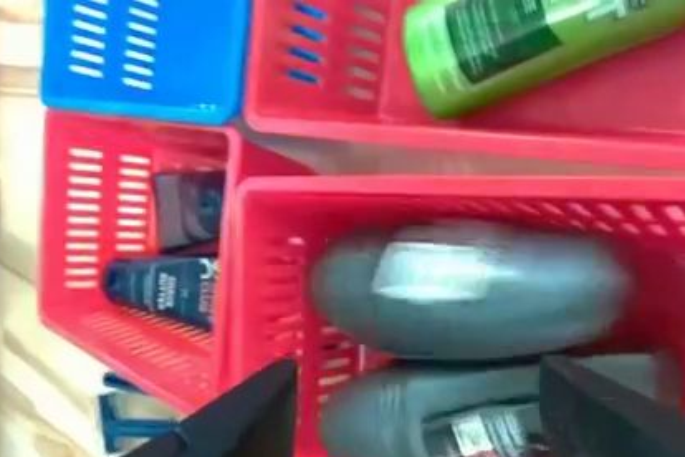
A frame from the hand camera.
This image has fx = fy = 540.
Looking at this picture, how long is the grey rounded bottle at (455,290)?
9.8 cm, roughly.
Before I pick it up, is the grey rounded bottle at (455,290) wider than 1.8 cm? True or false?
True
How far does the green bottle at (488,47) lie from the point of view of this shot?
Its depth is about 15.5 cm.
